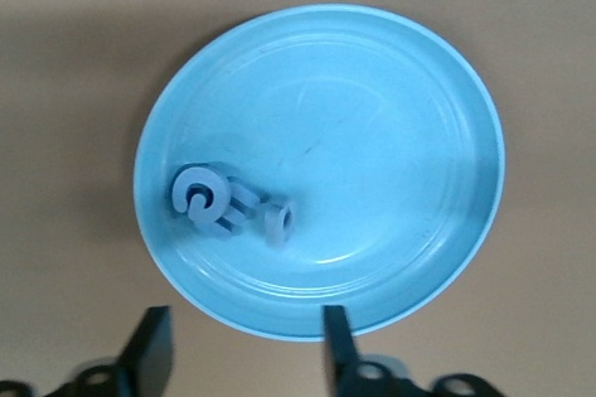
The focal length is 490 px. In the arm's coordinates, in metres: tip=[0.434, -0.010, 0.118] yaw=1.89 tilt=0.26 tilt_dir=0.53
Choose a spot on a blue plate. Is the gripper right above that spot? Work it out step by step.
Blue plate: pixel (426, 139)
Where the gripper would land: (244, 190)
Error right in the image ≈ 0.099 m
Error up in the image ≈ 0.026 m
Image right, in the arm's axes = (cos(yaw), sin(yaw)) = (cos(1.89), sin(1.89)) = (-0.314, 0.949)
Image up, in the arm's axes = (-sin(yaw), cos(yaw)) = (-0.949, -0.314)
Move = error right × image right + error up × image up = 0.099 × (-0.314, 0.949) + 0.026 × (-0.949, -0.314) = (-0.056, 0.086) m
Target = tip + move = (0.434, -0.010) + (-0.056, 0.086) = (0.378, 0.076) m
Length of the move = √((-0.056)² + 0.086²) = 0.103 m
Lined up (within 0.02 m)? 0.103 ≥ 0.02, so no
